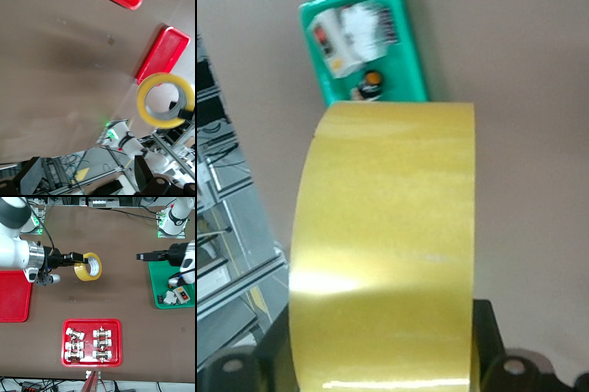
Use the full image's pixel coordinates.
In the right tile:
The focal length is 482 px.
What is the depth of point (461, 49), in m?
0.64
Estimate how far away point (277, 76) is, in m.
1.07
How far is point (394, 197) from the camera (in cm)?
14.2
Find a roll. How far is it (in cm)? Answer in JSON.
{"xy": [386, 247], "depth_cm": 13.7}
